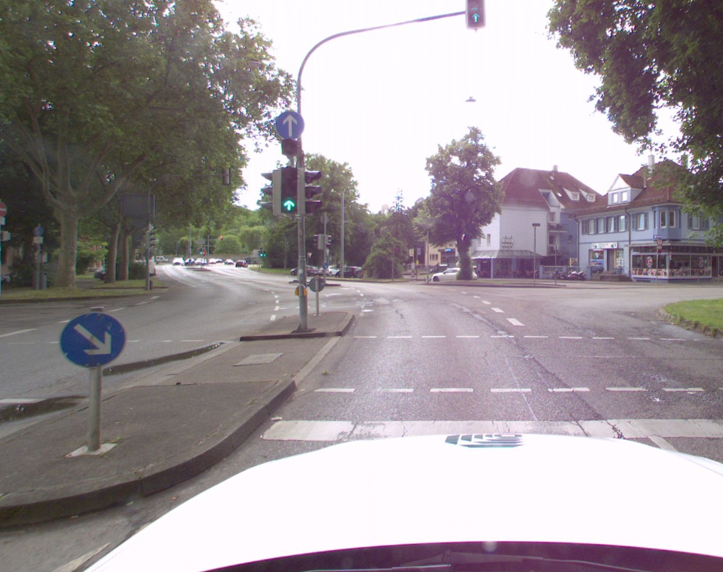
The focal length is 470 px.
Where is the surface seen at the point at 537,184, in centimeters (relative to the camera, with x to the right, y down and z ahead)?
(2260, -1290, 5713)

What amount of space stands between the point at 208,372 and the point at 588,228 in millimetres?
48894

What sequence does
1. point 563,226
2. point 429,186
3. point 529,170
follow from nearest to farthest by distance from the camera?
point 429,186 < point 563,226 < point 529,170

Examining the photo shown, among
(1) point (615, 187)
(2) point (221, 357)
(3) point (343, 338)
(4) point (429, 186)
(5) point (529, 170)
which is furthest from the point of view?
(5) point (529, 170)

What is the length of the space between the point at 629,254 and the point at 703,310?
32.7 meters

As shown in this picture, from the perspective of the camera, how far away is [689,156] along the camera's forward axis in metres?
14.2

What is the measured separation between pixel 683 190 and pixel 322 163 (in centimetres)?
6537

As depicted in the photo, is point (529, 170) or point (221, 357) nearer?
point (221, 357)

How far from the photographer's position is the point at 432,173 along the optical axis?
34.0m

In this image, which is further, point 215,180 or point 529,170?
point 529,170

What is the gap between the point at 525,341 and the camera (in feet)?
28.2

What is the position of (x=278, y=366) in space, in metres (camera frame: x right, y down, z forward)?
(-1.09, 1.12, 7.32)

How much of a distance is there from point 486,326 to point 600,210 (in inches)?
1637

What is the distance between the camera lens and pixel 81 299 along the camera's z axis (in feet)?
78.4

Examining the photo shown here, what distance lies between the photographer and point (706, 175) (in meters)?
11.4

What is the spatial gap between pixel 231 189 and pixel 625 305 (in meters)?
29.7

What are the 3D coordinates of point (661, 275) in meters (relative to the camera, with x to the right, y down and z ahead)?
(26.69, -0.75, 37.46)

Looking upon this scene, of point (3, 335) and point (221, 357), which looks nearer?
point (221, 357)

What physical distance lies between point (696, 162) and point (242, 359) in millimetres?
15572

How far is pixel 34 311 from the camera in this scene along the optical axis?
20432mm

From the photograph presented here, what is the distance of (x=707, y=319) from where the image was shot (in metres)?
10.1

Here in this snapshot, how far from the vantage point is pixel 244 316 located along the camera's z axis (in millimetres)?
15319

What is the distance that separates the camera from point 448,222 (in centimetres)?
3595
